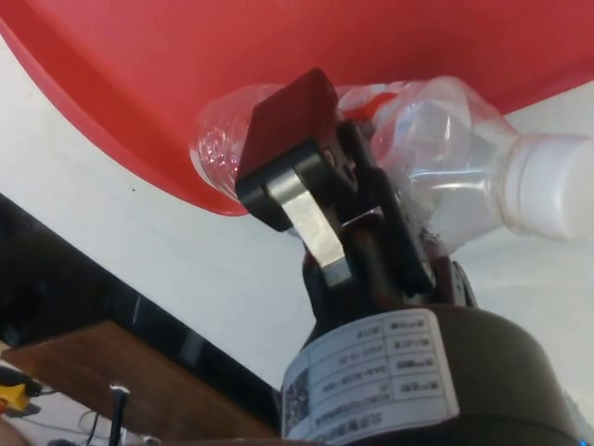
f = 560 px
**What distance separates the surface at (x=57, y=209) from the surface at (x=286, y=275)?
(1) 35.9 in
(2) 18.5 in
(3) 69.7 in
(4) 9.5 in**
4

**What distance separates the surface at (x=488, y=276) from the surface at (x=67, y=317)?
(1) 43.8 in
(2) 27.3 in
(3) 70.2 in**
2

**What distance separates the surface at (x=107, y=143) from the surface at (x=6, y=70)?
(1) 4.1 in
(2) 6.4 in**
1

**Along the viewing direction, how far away is the surface at (x=57, y=209)?
(1) 22.7 in
(2) 14.5 in**
1

**Answer this for the image: the surface at (x=286, y=275) closer to the camera than the surface at (x=197, y=319)?
(1) No
(2) Yes**
2

**Which of these two is further from the camera: the surface at (x=67, y=317), the surface at (x=488, y=276)?
(1) the surface at (x=67, y=317)
(2) the surface at (x=488, y=276)**
1

**Is the surface at (x=6, y=70) out past 40 in from the camera?
(1) Yes
(2) No**
2

**If I'm looking through this camera, how far away is the surface at (x=107, y=143)?
(1) 17.2 in
(2) 9.9 in
(3) 5.7 in
(4) 29.8 in**
1

